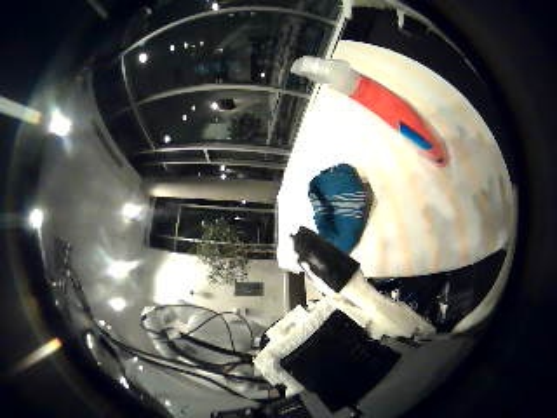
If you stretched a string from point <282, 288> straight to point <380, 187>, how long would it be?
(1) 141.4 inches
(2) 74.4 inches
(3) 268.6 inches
(1) 141.4 inches
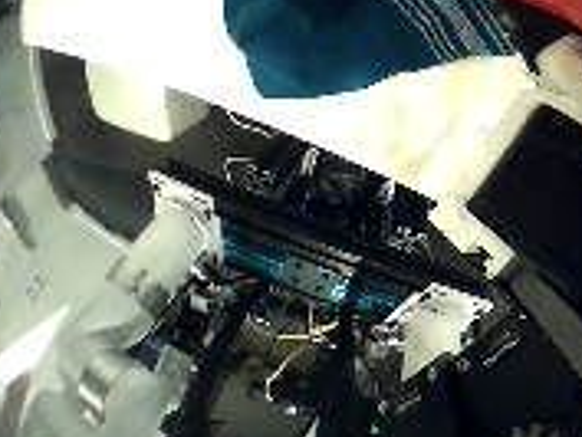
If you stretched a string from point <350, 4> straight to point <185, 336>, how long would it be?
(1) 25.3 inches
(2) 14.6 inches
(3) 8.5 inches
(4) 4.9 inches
(1) 25.3 inches
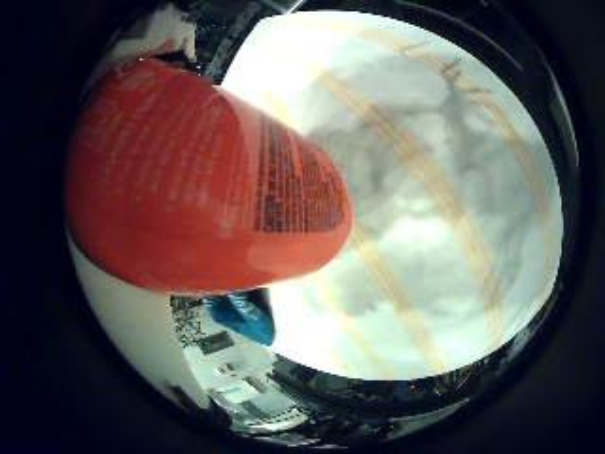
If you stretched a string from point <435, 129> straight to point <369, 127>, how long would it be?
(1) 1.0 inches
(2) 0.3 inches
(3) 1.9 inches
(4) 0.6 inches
(3) 1.9 inches
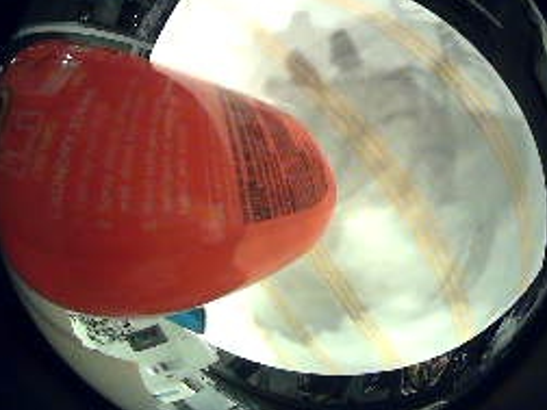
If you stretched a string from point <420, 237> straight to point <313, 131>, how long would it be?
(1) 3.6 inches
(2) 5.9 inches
(1) 3.6 inches
